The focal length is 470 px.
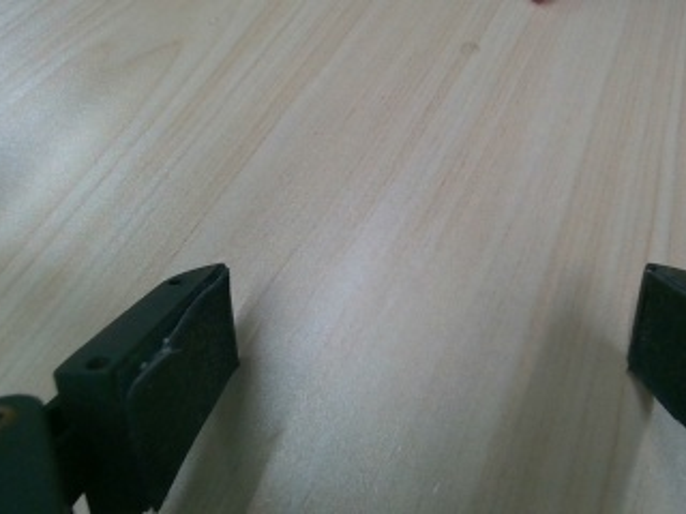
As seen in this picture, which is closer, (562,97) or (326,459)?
(326,459)

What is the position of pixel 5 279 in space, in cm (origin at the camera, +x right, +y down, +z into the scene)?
(-8.0, 0.5, 11.8)

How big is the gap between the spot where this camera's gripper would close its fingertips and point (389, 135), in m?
0.05

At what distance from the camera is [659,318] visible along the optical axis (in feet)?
0.25

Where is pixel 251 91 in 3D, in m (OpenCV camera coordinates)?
(-0.027, -0.050, 0.143)

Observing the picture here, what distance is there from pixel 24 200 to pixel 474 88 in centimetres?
12.8

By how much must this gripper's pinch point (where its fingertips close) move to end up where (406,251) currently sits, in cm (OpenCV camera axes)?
(-0.5, -0.9, 0.1)

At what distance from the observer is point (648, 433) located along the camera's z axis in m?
0.09

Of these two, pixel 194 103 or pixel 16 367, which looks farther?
pixel 194 103

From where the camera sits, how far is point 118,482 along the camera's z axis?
0.06m

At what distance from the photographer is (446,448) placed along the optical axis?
3.60 inches

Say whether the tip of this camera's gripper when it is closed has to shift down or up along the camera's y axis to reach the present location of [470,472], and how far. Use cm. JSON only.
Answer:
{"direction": "down", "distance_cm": 3.5}

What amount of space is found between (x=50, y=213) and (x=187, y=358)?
79mm

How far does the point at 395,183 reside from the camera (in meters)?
0.12

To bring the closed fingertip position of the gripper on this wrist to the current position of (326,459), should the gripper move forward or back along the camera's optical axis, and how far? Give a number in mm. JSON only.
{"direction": "back", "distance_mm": 19}

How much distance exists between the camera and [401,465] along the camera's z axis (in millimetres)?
91

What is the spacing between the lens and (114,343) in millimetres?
65

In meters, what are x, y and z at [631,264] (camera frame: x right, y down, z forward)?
(0.070, 0.002, 0.106)

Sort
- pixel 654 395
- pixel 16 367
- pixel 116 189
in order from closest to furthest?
pixel 654 395 → pixel 16 367 → pixel 116 189

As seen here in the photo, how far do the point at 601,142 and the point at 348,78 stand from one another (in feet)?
0.25

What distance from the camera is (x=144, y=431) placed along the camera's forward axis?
0.207 ft

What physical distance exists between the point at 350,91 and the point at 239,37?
0.04 m

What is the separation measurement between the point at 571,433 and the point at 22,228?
0.455 feet

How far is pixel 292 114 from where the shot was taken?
137 millimetres

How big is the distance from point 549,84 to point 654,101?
0.03 metres

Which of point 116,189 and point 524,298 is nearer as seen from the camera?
point 524,298

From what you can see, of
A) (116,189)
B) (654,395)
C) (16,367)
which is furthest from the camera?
(116,189)
